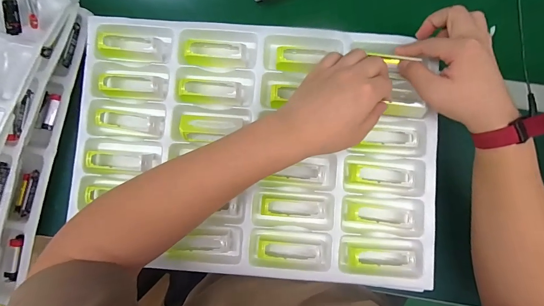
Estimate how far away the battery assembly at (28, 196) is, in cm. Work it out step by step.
Opposite edges: (35, 169), (22, 217)
Physical span ≈ 7.3 cm
Apparent span = √((35 - 22)² + (217 - 169)²) = 50 px
Focal length ≈ 290 px
Distance from the camera = focal length · physical span / apparent span = 290 · 7.3 / 50 = 42.3 cm
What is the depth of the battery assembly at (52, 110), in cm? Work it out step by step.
Opposite edges: (56, 94), (47, 129)
Physical span ≈ 5.6 cm
Apparent span = √((56 - 47)² + (129 - 94)²) = 36 px
Distance from the camera = focal length · physical span / apparent span = 290 · 5.6 / 36 = 45.1 cm
